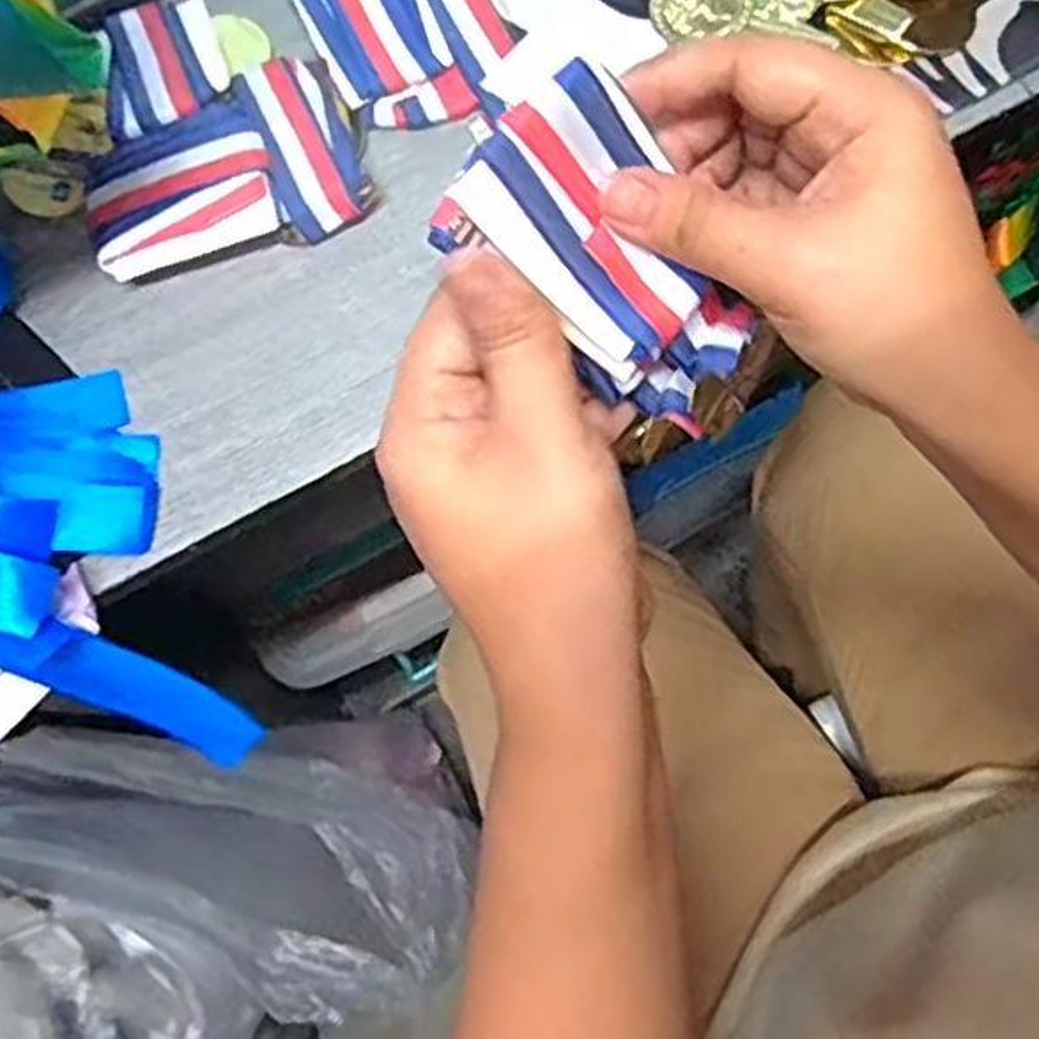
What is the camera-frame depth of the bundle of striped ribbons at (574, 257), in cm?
28.9
